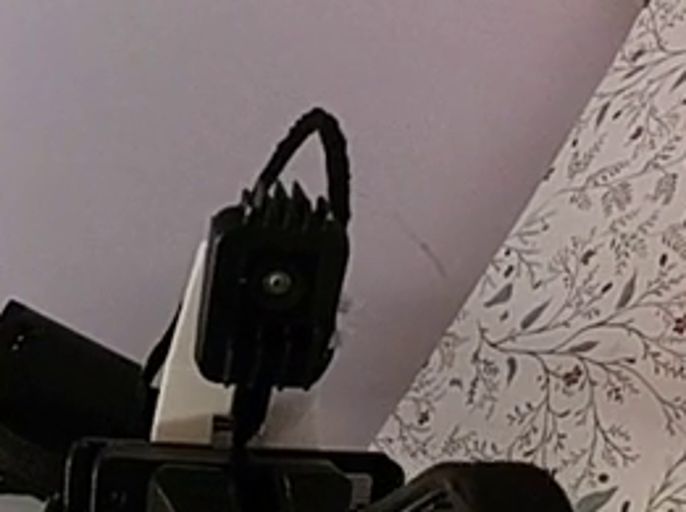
> I'd like to know the distance between the spot at pixel x=116, y=122 and the spot at pixel x=587, y=35. Use centimeters.
46.0 centimetres.
> Tell me the distance from the viewpoint to the spot at pixel x=666, y=40. Use centimeters.
71.5 centimetres.
> Please verify whether the lens is less than 60 centimetres from the spot at pixel x=111, y=418. True or false?
True.
> Check which of the spot at pixel x=571, y=313 and the spot at pixel x=116, y=122 is farther from the camera.
The spot at pixel x=116, y=122.
> Depth comparison between the spot at pixel x=253, y=211 and the spot at pixel x=684, y=376: which is farther?
The spot at pixel x=684, y=376.
> How far is the spot at pixel x=666, y=40 away from the spot at pixel x=571, y=313 in centimeters?
26.6 centimetres.
> What's the camera depth reading for the spot at pixel x=587, y=35 in centimeters?
84.6 centimetres.
